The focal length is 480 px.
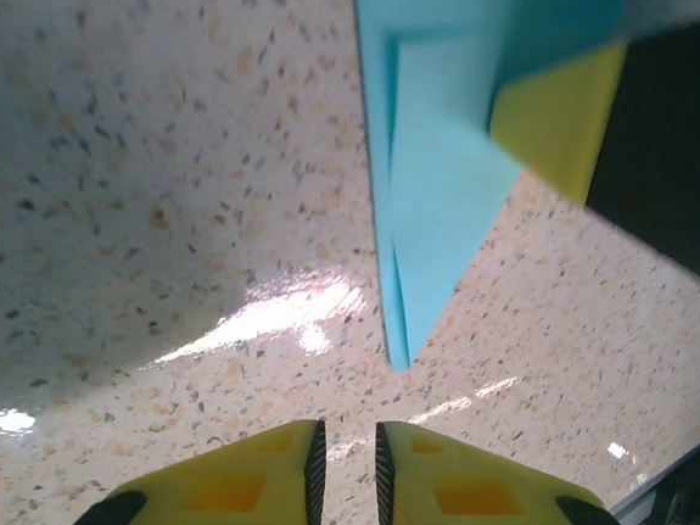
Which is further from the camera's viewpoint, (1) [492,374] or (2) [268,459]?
(1) [492,374]

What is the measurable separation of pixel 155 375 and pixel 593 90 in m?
0.117

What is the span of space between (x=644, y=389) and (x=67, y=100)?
283 mm

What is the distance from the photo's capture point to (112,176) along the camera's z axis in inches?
3.59

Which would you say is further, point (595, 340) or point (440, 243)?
point (595, 340)

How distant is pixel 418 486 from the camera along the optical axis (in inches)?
2.53

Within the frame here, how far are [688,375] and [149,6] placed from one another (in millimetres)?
325

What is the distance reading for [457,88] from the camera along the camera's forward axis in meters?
0.127

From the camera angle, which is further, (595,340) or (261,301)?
(595,340)

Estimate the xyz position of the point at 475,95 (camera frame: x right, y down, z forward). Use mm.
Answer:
(35, -46, 131)

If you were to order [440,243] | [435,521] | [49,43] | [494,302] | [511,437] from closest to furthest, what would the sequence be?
[435,521]
[49,43]
[440,243]
[494,302]
[511,437]

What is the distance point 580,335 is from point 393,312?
0.341ft

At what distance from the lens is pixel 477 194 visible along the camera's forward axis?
143 millimetres

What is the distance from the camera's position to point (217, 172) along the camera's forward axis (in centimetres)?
10.1

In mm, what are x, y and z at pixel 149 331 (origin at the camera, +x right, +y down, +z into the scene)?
(-45, 15, 104)

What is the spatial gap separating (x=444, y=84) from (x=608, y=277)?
121 mm

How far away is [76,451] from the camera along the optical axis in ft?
0.340

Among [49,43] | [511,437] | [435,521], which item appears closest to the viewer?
[435,521]

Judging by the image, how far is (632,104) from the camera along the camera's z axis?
0.325ft

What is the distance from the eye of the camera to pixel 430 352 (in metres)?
0.154

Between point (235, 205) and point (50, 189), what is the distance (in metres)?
0.036

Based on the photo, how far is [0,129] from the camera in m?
0.080

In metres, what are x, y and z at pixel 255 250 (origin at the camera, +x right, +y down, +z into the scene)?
(-0.022, -0.003, 0.111)
